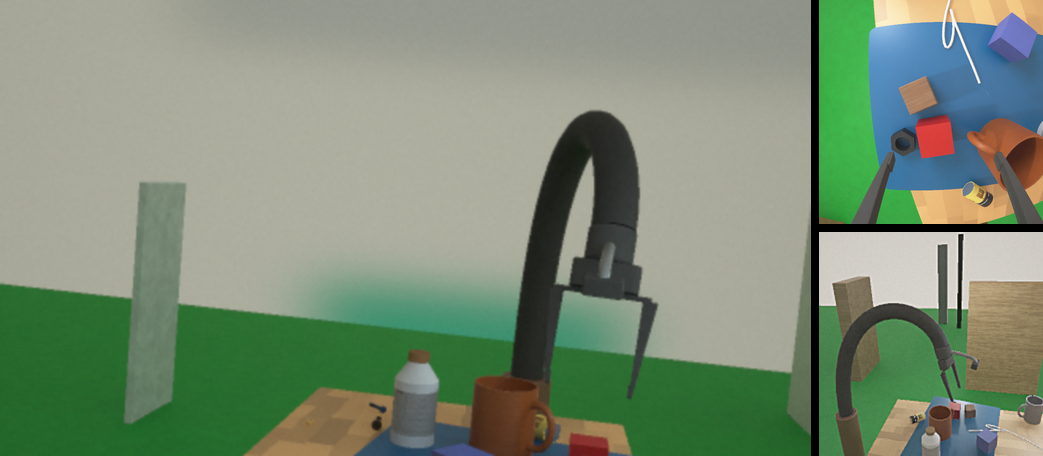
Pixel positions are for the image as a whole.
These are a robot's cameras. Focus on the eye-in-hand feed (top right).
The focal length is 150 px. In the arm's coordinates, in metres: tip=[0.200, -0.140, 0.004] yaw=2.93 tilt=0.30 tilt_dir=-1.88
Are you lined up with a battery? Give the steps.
Battery: pixel (977, 194)
Where the gripper would land: (941, 135)
Offset right in the picture: about 0.072 m
Offset up in the picture: about -0.127 m
Picture right, in the arm's axes = (cos(yaw), sin(yaw)) = (cos(2.93), sin(2.93)) = (-0.978, 0.210)
Picture up, in the arm's axes = (-sin(yaw), cos(yaw)) = (-0.210, -0.978)
Move = offset right * picture right + offset up * picture up = 0.072 * (-0.978, 0.210) + (-0.127) * (-0.210, -0.978) = (-0.044, 0.139) m
Goal = tip + move = (0.200, -0.140) + (-0.044, 0.139) = (0.156, -0.001) m
Distance to move = sqrt((-0.044)^2 + 0.139^2) = 0.146 m
Lined up (within 0.02 m)? 0.146 >= 0.02, so no
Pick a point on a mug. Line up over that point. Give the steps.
Mug: pixel (1020, 158)
Where the gripper would land: (941, 135)
Offset right in the picture: about 0.145 m
Offset up in the picture: about -0.052 m
Picture right, in the arm's axes = (cos(yaw), sin(yaw)) = (cos(2.93), sin(2.93)) = (-0.978, 0.210)
Picture up, in the arm's axes = (-sin(yaw), cos(yaw)) = (-0.210, -0.978)
Move = offset right * picture right + offset up * picture up = 0.145 * (-0.978, 0.210) + (-0.052) * (-0.210, -0.978) = (-0.131, 0.081) m
Goal = tip + move = (0.200, -0.140) + (-0.131, 0.081) = (0.069, -0.059) m
Distance to move = sqrt((-0.131)^2 + 0.081^2) = 0.154 m
Lined up before the move (within 0.02 m)? 0.154 >= 0.02, so no
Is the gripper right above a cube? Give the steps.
Cube: pixel (934, 136)
Where the gripper would land: (941, 135)
Offset right in the picture: about -0.009 m
Offset up in the picture: about -0.002 m
Picture right, in the arm's axes = (cos(yaw), sin(yaw)) = (cos(2.93), sin(2.93)) = (-0.978, 0.210)
Picture up, in the arm's axes = (-sin(yaw), cos(yaw)) = (-0.210, -0.978)
Move = offset right * picture right + offset up * picture up = -0.009 * (-0.978, 0.210) + (-0.002) * (-0.210, -0.978) = (0.009, 0.000) m
Goal = tip + move = (0.200, -0.140) + (0.009, 0.000) = (0.209, -0.140) m
Distance to move = sqrt(0.009^2 + 0.000^2) = 0.009 m
Lined up (within 0.02 m)? 0.009 < 0.02, so yes
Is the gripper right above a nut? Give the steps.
Nut: pixel (900, 147)
Where the gripper would land: (941, 135)
Offset right in the picture: about -0.065 m
Offset up in the picture: about -0.036 m
Picture right, in the arm's axes = (cos(yaw), sin(yaw)) = (cos(2.93), sin(2.93)) = (-0.978, 0.210)
Picture up, in the arm's axes = (-sin(yaw), cos(yaw)) = (-0.210, -0.978)
Move = offset right * picture right + offset up * picture up = -0.065 * (-0.978, 0.210) + (-0.036) * (-0.210, -0.978) = (0.071, 0.022) m
Goal = tip + move = (0.200, -0.140) + (0.071, 0.022) = (0.271, -0.118) m
Distance to move = sqrt(0.071^2 + 0.022^2) = 0.074 m
Lined up (within 0.02 m)? 0.074 >= 0.02, so no
